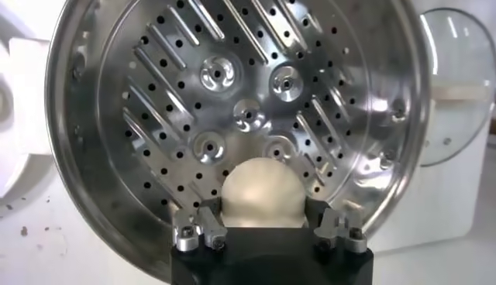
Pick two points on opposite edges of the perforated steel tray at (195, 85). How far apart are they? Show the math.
True size ≈ 29.2 cm
Opposite edges: (51, 140), (423, 140)
Apparent size = 423 - 51 = 372 px
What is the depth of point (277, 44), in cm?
25.3
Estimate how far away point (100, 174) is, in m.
0.21
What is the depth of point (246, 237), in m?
0.15
